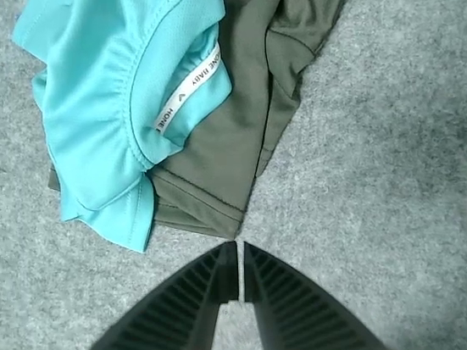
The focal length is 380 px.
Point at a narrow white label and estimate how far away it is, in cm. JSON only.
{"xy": [205, 69], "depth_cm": 22.6}
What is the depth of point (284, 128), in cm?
24.0
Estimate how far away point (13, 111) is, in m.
0.29
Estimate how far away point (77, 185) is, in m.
0.23
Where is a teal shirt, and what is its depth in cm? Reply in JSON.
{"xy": [120, 46], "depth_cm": 20.8}
